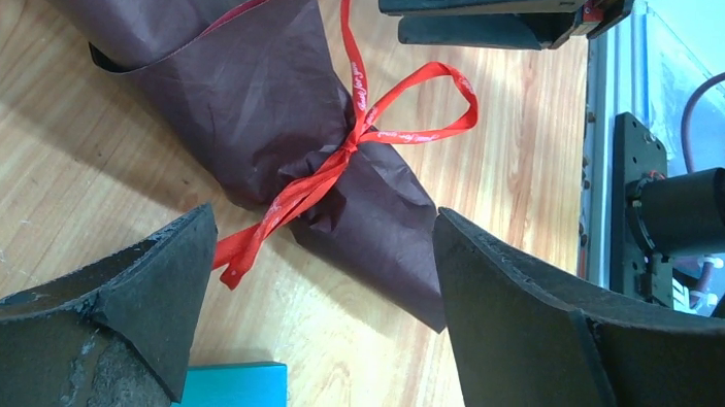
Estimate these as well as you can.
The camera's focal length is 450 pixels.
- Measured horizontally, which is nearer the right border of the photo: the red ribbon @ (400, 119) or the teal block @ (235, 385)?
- the red ribbon
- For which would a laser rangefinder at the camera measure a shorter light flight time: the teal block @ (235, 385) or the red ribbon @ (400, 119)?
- the teal block
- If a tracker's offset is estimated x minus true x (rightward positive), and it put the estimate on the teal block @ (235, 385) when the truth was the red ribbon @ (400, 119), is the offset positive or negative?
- negative
